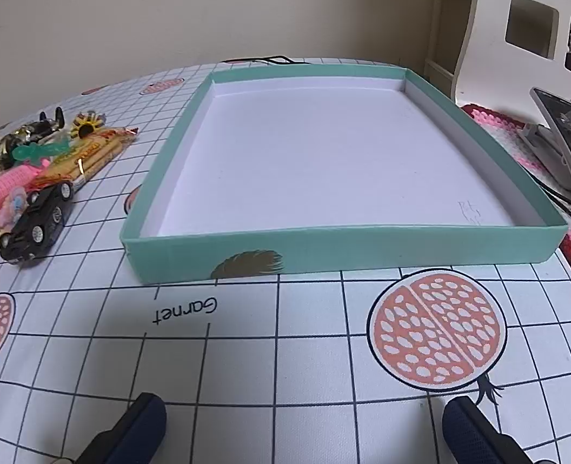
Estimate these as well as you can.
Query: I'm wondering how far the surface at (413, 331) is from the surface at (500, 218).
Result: 11.6 centimetres.
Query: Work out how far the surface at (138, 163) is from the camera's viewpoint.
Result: 25.3 centimetres.
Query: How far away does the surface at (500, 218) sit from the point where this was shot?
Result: 18.3 centimetres.
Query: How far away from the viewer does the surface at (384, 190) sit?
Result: 20.1 centimetres.
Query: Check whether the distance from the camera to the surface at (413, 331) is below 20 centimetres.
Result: Yes.
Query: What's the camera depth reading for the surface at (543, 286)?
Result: 14.3 centimetres.
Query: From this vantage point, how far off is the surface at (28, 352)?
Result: 12.3 centimetres.
